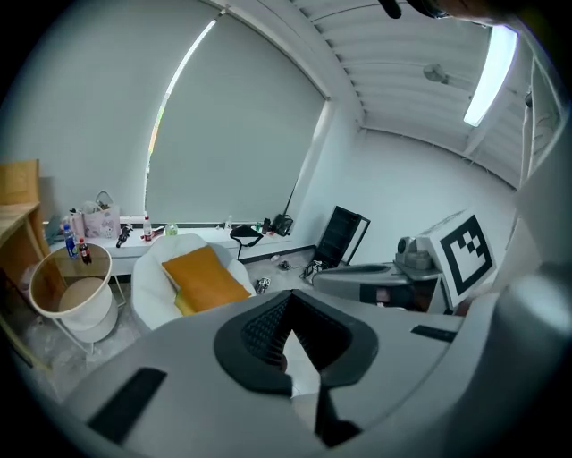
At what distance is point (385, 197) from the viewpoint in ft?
6.57

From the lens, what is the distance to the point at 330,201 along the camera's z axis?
251.2 centimetres

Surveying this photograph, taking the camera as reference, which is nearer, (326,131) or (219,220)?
(219,220)

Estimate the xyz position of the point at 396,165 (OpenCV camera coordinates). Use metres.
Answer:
(1.873, -1.063, 1.831)

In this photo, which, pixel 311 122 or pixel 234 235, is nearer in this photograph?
pixel 234 235

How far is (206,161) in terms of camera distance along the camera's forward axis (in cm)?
100.8

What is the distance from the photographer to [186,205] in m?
1.05

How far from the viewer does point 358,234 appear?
2107 mm

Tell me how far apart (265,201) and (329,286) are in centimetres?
166.7

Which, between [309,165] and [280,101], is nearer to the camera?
[280,101]

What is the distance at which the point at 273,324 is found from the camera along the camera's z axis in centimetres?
7.6

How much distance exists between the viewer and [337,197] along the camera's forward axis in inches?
100.82

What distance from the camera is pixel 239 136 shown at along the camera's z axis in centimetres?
110.0

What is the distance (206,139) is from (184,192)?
49.7cm

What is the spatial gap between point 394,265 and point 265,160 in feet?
5.17

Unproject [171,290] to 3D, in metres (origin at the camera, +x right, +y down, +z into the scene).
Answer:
(-0.755, 0.413, 0.665)

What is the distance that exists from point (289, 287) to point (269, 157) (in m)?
1.55

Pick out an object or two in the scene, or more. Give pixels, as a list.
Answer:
- round white chair (149, 278)
